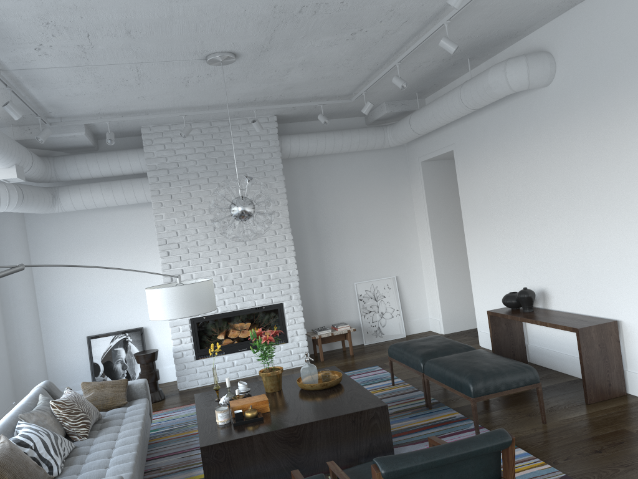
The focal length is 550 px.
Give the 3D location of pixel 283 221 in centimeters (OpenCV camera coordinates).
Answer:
(-45, -23, 703)

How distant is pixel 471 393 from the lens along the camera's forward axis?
4040mm

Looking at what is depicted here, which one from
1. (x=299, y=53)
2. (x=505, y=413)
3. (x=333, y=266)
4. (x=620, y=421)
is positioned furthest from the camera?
(x=333, y=266)

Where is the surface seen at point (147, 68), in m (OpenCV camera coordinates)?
(-1.44, -1.43, 4.63)

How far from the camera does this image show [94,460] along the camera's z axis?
3.62m

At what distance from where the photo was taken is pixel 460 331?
7817 mm

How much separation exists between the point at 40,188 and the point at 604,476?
6072 mm

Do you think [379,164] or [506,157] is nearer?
[506,157]

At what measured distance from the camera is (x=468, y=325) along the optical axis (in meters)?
7.86

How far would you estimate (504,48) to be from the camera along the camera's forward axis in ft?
18.1

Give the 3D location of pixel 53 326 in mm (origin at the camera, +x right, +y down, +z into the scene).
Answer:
(-3312, 1083, 6887)

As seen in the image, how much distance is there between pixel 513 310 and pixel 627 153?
194 cm

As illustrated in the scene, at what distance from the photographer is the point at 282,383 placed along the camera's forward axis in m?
4.84

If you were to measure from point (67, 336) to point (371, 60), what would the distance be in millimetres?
4964

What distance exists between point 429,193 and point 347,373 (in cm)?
287

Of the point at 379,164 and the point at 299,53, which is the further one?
the point at 379,164

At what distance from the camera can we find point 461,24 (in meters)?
4.62

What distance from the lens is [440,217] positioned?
7.78 metres

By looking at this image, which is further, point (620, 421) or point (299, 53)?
point (299, 53)

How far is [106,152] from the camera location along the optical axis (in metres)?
6.69

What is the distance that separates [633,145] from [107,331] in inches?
241

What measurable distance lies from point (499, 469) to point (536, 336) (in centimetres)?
347

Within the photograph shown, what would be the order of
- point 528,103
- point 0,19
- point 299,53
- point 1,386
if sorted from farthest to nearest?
point 1,386
point 528,103
point 299,53
point 0,19
